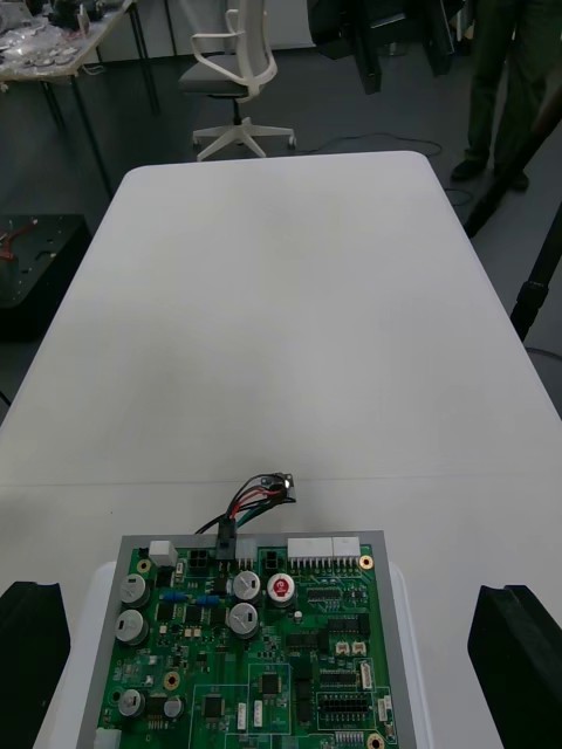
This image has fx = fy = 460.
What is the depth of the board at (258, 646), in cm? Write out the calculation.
Actual span ≈ 17.1 cm
Opposite edges: (114, 646), (384, 646)
Span in pixels = 384 - 114 = 270 px
Depth = focal length × actual span / span in pixels = 460 × 17.1 / 270 = 29.1 cm
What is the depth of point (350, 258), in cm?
82.1
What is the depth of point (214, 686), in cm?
27.5
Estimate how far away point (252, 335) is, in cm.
70.1
